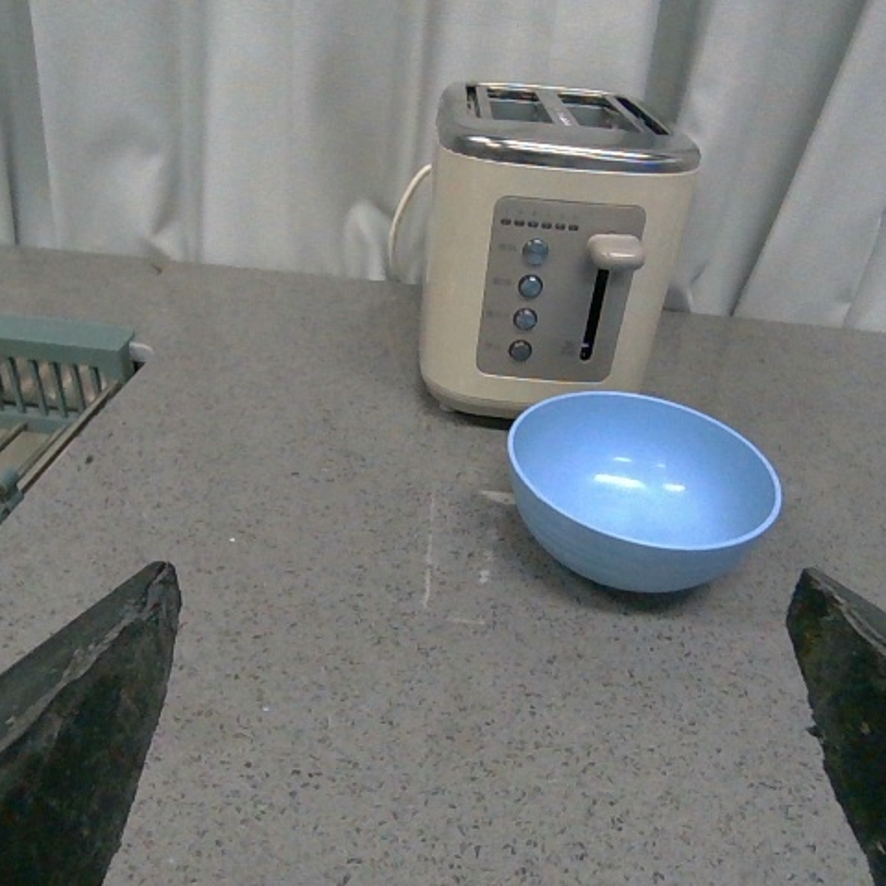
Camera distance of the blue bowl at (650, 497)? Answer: 42.7 cm
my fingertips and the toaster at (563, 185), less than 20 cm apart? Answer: nope
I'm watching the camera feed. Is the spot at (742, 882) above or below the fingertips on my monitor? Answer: below
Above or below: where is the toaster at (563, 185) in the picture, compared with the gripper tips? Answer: above
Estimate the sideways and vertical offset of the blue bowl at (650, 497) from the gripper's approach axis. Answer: 13.0 cm right; 16.8 cm down
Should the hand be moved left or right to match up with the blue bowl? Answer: right
